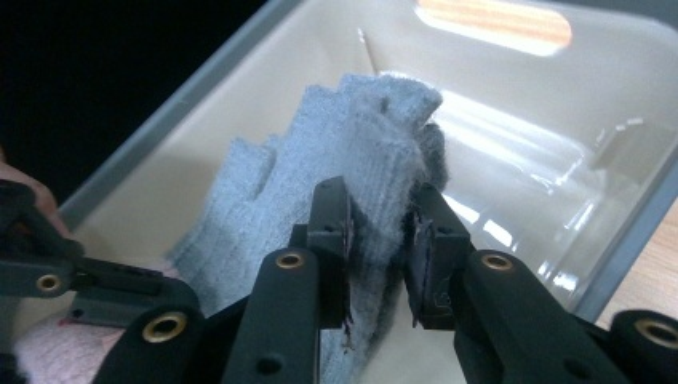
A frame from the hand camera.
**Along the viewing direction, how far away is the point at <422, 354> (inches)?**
6.5 inches

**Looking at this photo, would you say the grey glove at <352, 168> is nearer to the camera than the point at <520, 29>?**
Yes

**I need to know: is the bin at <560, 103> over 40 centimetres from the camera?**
No

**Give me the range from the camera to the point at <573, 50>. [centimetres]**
15.1 centimetres

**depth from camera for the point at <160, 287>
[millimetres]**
106 millimetres

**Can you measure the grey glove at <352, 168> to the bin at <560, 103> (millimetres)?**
140 millimetres

